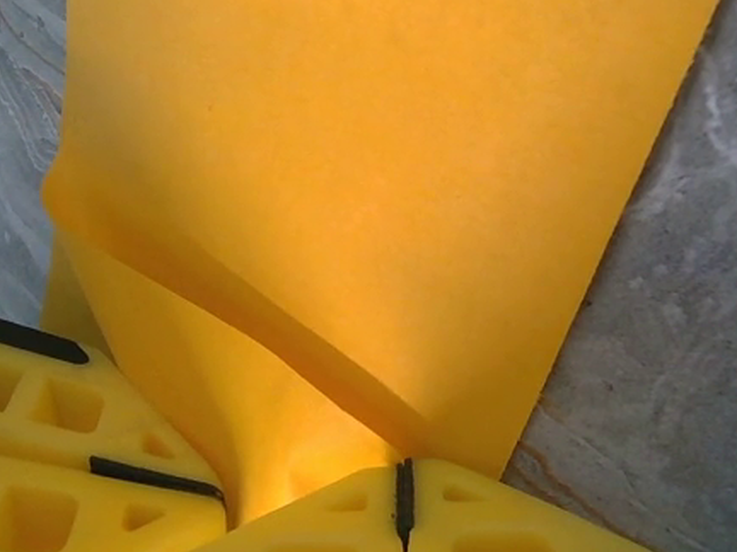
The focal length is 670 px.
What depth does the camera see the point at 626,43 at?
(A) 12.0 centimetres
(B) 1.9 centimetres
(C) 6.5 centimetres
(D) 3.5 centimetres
C
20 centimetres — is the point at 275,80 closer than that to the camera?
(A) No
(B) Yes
B
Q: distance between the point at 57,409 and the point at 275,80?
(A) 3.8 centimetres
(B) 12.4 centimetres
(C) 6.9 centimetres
C
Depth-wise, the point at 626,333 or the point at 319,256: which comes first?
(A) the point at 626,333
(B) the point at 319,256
A
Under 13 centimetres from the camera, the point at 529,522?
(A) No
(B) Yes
B
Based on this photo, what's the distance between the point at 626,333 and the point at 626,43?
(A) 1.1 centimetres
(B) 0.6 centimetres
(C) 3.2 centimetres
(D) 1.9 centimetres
C
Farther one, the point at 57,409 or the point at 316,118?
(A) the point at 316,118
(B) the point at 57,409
B
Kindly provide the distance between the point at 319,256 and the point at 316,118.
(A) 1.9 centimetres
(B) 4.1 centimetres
A
